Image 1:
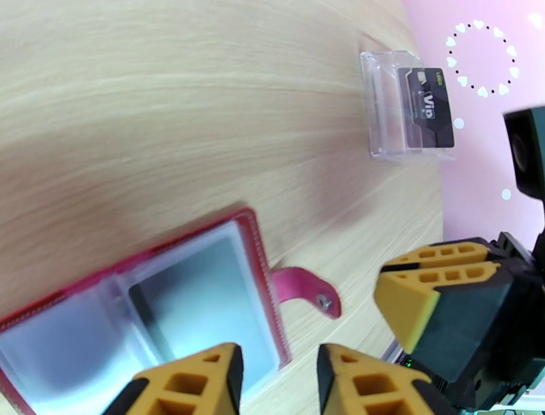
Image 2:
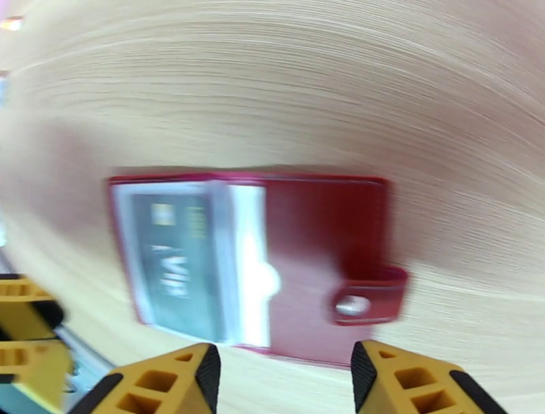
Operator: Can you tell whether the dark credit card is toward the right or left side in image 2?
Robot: Left.
